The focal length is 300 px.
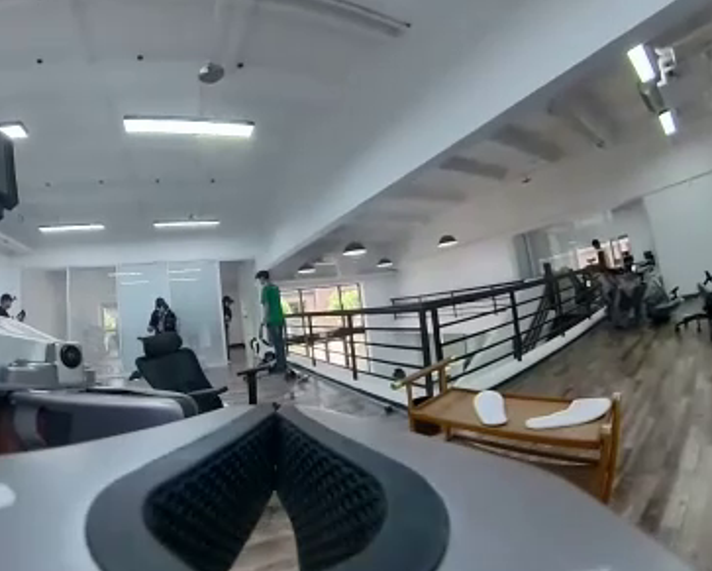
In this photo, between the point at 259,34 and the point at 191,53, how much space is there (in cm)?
71.2

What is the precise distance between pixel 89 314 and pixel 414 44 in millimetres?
6849

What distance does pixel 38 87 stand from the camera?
1.466 m

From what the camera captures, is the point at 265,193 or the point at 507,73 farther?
the point at 265,193

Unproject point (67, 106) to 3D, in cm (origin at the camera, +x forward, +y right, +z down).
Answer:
(191.5, -314.2, -200.9)

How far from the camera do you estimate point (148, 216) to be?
4.968 meters

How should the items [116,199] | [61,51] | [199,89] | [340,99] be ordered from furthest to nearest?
[116,199], [340,99], [199,89], [61,51]

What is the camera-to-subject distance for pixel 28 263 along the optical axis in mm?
3565

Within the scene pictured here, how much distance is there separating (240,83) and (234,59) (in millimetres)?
363

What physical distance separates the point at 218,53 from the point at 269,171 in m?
2.803

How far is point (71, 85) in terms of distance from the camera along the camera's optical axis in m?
1.686

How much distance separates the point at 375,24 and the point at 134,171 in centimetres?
423.9

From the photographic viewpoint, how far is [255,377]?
1.834m

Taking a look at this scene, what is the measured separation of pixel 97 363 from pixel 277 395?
415.0cm

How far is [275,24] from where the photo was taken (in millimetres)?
1993

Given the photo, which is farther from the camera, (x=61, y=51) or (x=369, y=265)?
(x=369, y=265)

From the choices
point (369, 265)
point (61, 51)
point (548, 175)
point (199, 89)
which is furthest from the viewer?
point (369, 265)

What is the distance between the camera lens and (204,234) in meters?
5.616

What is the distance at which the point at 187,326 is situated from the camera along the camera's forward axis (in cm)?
539.0

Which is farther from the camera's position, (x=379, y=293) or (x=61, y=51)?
(x=379, y=293)

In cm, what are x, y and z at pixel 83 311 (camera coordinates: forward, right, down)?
(428.2, -533.2, 66.2)

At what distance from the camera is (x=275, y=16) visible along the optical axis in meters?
1.907

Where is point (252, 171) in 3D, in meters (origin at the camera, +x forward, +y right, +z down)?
(4.777, -1.808, -2.049)
